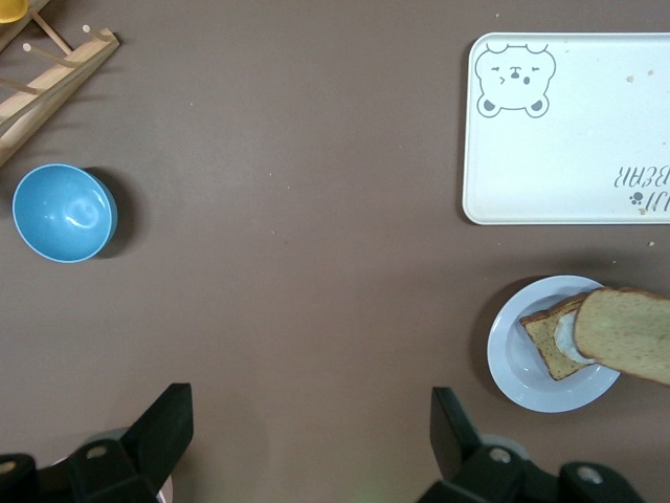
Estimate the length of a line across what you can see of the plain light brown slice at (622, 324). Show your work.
Physical span ≈ 10.5 cm
Edge pixels: (622, 289), (622, 371)
Apparent span = 371 - 289 = 82 px
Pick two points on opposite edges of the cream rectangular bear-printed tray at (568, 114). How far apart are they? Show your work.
Physical span ≈ 26.9 cm
Edge pixels: (566, 34), (566, 223)
Apparent span = 223 - 34 = 189 px
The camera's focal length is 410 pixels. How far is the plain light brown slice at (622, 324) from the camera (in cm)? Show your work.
Distance = focal length × physical span / apparent span = 410 × 10.5 / 82 = 52.5 cm
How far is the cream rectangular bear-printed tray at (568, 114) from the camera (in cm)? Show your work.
Distance = focal length × physical span / apparent span = 410 × 26.9 / 189 = 58.4 cm
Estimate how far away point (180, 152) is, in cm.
58.6
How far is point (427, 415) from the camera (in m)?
0.660
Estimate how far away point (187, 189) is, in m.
0.595
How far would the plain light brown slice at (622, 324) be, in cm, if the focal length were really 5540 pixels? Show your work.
Distance = focal length × physical span / apparent span = 5540 × 10.5 / 82 = 709.4 cm
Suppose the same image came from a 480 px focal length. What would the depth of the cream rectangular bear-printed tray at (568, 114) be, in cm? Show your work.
Distance = focal length × physical span / apparent span = 480 × 26.9 / 189 = 68.3 cm
